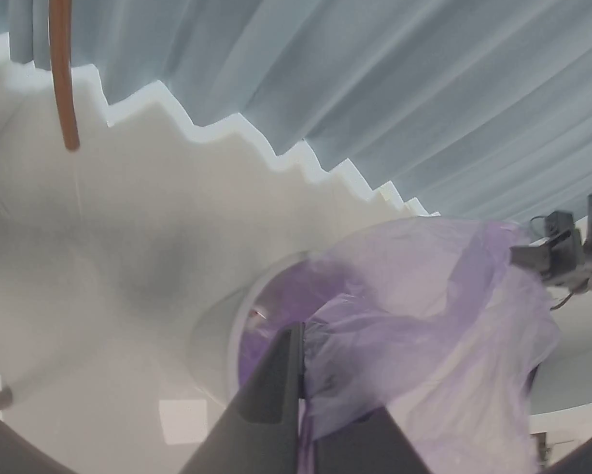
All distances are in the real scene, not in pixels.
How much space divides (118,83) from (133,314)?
0.41 metres

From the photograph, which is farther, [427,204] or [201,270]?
[427,204]

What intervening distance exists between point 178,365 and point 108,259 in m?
0.20

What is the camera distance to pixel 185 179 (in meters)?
0.46

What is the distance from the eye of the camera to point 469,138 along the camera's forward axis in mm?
612

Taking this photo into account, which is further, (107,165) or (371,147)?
(371,147)

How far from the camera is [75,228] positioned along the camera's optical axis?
31.9cm

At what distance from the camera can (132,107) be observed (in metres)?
0.43

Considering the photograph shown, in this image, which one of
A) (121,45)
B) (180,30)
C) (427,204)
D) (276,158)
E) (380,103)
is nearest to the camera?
(121,45)

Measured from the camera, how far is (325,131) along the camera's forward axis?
1.980 feet

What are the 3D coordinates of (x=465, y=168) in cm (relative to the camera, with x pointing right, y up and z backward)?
(55.5, 20.5, -69.4)

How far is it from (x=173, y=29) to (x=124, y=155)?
0.26 meters

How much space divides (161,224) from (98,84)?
351 millimetres

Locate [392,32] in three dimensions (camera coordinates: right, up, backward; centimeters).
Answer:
(16.0, 32.7, -30.6)

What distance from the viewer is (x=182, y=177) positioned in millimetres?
457

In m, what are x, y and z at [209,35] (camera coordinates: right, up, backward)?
(-0.156, 0.347, -0.336)

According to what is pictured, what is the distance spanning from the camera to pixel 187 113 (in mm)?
477

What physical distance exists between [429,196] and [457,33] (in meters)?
0.64

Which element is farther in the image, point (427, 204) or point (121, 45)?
point (427, 204)

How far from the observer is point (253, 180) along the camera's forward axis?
1.811 ft

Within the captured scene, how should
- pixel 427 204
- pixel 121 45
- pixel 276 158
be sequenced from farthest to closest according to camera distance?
pixel 427 204 > pixel 276 158 > pixel 121 45

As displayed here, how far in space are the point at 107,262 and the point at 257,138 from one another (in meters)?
0.44

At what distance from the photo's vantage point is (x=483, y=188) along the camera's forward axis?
2.679ft
